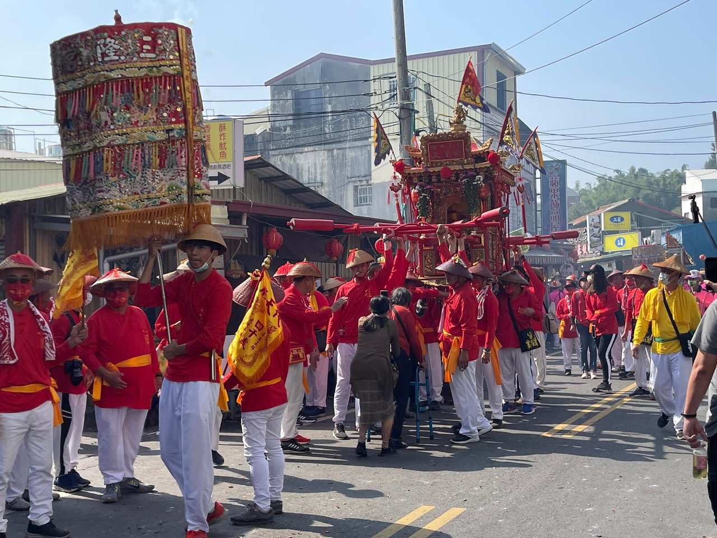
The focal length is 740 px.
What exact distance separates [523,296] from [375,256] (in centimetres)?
972

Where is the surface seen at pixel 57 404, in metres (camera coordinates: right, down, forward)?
(-2.48, 1.12, 6.06)

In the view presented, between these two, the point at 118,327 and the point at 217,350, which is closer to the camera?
the point at 217,350

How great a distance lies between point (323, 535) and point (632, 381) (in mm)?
10413

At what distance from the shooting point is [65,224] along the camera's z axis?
42.7 ft

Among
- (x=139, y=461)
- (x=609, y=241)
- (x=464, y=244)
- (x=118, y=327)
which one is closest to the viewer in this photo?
(x=118, y=327)

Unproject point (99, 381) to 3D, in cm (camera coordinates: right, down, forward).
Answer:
(-234, 102, 666)

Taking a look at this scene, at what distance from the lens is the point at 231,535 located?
5.53m

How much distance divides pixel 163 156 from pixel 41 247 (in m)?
8.97

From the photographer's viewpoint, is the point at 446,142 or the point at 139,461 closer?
the point at 139,461

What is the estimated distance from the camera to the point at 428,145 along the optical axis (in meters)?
11.8

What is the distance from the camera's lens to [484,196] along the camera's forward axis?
455 inches

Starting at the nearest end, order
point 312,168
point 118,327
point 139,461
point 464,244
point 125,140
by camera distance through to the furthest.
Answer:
point 125,140, point 118,327, point 139,461, point 464,244, point 312,168

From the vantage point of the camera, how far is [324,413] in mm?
11266

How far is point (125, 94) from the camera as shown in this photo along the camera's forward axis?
17.3 ft

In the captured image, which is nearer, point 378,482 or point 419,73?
point 378,482

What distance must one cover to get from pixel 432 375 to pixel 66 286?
718 cm

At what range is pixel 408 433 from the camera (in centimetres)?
960

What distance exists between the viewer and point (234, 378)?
6203 mm

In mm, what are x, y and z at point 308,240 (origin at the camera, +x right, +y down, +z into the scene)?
(-1171, -674, 17172)

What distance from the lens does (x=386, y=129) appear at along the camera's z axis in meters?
35.2

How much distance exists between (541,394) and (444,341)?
4324 millimetres

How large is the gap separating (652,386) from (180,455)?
620 cm
